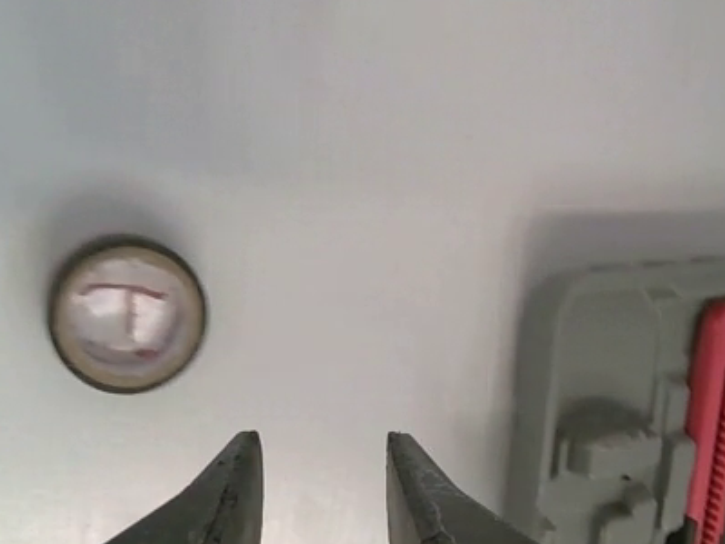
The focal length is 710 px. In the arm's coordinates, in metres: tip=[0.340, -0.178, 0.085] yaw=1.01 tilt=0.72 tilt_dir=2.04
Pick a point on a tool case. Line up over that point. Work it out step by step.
Tool case: at (608, 456)
Going straight down, the gripper lands at: (226, 367)
Offset right in the picture ≈ 0.138 m
Offset up in the picture ≈ -0.047 m
Picture right, in the arm's axes = (cos(yaw), sin(yaw)) = (cos(1.01), sin(1.01)) = (0.532, 0.847)
Picture up, in the arm's axes = (-sin(yaw), cos(yaw)) = (-0.847, 0.532)
Move = offset right * picture right + offset up * picture up = 0.138 * (0.532, 0.847) + (-0.047) * (-0.847, 0.532) = (0.113, 0.092) m
Target = tip + move = (0.340, -0.178) + (0.113, 0.092) = (0.453, -0.086) m
Distance to move = sqrt(0.113^2 + 0.092^2) = 0.146 m
Lined up before moving (within 0.02 m)? 0.146 >= 0.02, so no
